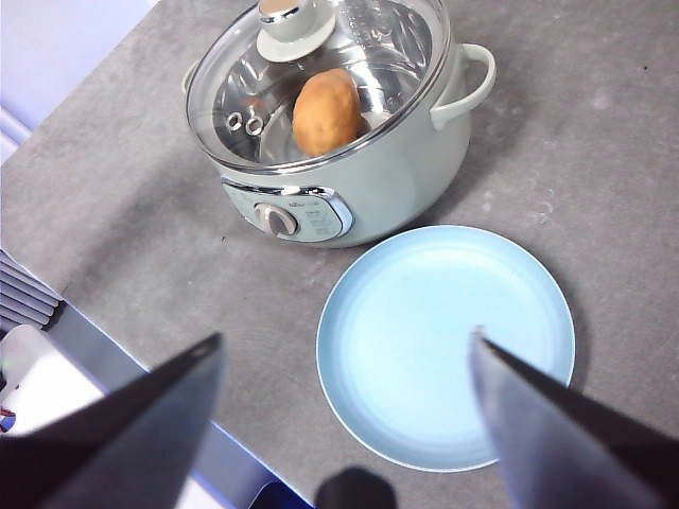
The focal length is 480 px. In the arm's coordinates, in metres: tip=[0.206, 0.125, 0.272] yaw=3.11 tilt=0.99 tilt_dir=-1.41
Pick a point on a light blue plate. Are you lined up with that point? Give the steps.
Light blue plate: at (446, 346)
Spot straight below the gripper: (444, 487)
Offset right in the picture: about 0.013 m
Offset up in the picture: about 0.102 m
Picture right, in the arm's axes = (cos(yaw), sin(yaw)) = (cos(3.11), sin(3.11)) = (-1.000, 0.032)
Picture up, in the arm's axes = (-sin(yaw), cos(yaw)) = (-0.032, -1.000)
Move = offset right * picture right + offset up * picture up = 0.013 * (-1.000, 0.032) + 0.102 * (-0.032, -1.000) = (-0.016, -0.102) m
Goal = tip + move = (0.206, 0.125) + (-0.016, -0.102) = (0.190, 0.023) m
Length of the move = sqrt((-0.016)^2 + (-0.102)^2) = 0.103 m
Lined up (within 0.02 m)? 0.103 >= 0.02, so no
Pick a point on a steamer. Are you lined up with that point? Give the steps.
Steamer: at (361, 170)
Spot straight below the gripper: (444, 487)
Offset right in the picture: about -0.030 m
Offset up in the picture: about 0.204 m
Picture right, in the arm's axes = (cos(yaw), sin(yaw)) = (cos(3.11), sin(3.11)) = (-1.000, 0.032)
Picture up, in the arm's axes = (-sin(yaw), cos(yaw)) = (-0.032, -1.000)
Move = offset right * picture right + offset up * picture up = -0.030 * (-1.000, 0.032) + 0.204 * (-0.032, -1.000) = (0.023, -0.205) m
Goal = tip + move = (0.206, 0.125) + (0.023, -0.205) = (0.229, -0.080) m
Length of the move = sqrt(0.023^2 + (-0.205)^2) = 0.206 m
Lined up (within 0.02 m)? 0.206 >= 0.02, so no
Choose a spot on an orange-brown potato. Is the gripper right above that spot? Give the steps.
Orange-brown potato: at (327, 112)
Spot straight below the gripper: (444, 487)
Offset right in the picture: about -0.063 m
Offset up in the picture: about 0.291 m
Picture right, in the arm's axes = (cos(yaw), sin(yaw)) = (cos(3.11), sin(3.11)) = (-1.000, 0.032)
Picture up, in the arm's axes = (-sin(yaw), cos(yaw)) = (-0.032, -1.000)
Move = offset right * picture right + offset up * picture up = -0.063 * (-1.000, 0.032) + 0.291 * (-0.032, -1.000) = (0.054, -0.293) m
Goal = tip + move = (0.206, 0.125) + (0.054, -0.293) = (0.260, -0.168) m
Length of the move = sqrt(0.054^2 + (-0.293)^2) = 0.298 m
Lined up (within 0.02 m)? 0.298 >= 0.02, so no
